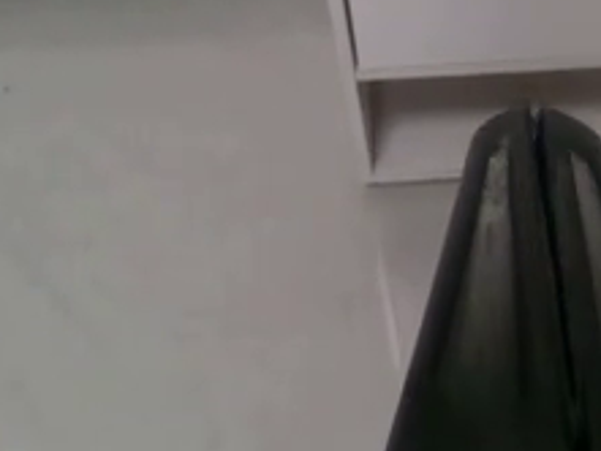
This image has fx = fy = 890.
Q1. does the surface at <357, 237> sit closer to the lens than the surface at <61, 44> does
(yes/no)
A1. Yes.

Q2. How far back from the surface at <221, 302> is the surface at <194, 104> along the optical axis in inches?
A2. 3.5 inches.

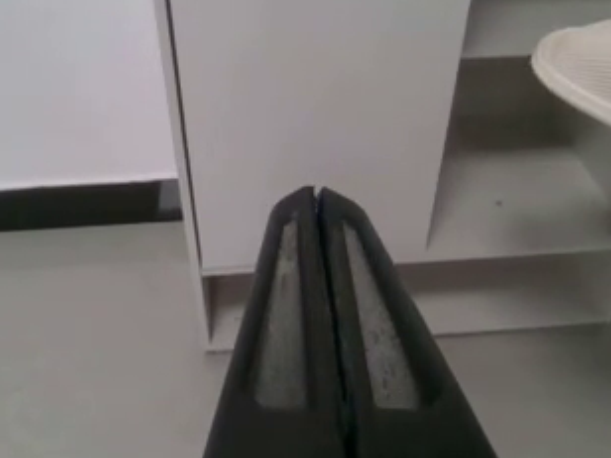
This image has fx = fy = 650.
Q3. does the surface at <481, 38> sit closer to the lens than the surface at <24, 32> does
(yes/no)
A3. Yes.

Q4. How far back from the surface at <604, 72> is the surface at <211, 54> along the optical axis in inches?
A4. 3.3 inches.

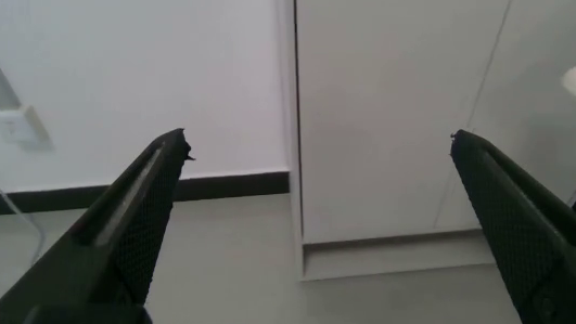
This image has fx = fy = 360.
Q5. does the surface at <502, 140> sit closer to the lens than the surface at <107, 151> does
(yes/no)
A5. Yes.

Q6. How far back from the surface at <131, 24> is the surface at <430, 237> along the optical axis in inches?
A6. 4.8 inches.

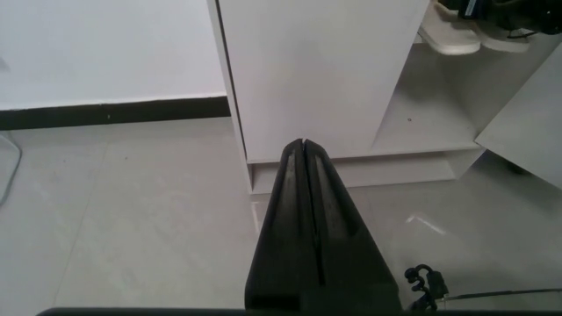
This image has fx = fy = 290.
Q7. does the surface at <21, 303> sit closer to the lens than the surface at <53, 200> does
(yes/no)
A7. Yes.

